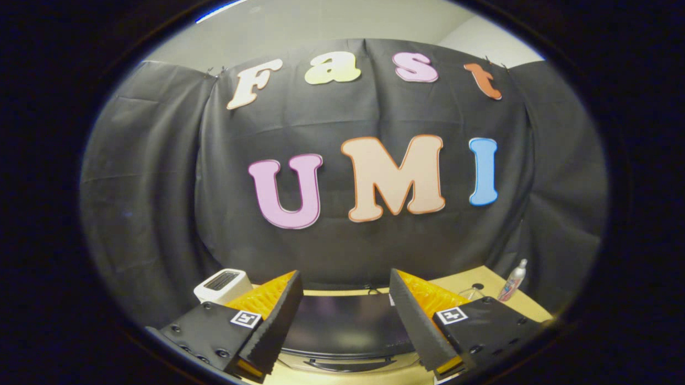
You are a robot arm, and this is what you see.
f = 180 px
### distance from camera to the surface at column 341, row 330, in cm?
I'd say 34.1 centimetres.

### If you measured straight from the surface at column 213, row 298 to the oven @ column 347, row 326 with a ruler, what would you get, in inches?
approx 15.0 inches

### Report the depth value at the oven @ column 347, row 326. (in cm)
Roughly 35.5 centimetres from the viewpoint.

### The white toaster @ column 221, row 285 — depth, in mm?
I'd estimate 408 millimetres.

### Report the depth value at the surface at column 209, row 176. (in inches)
It's roughly 25.1 inches from the lens.

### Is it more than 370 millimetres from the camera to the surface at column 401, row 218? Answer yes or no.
yes

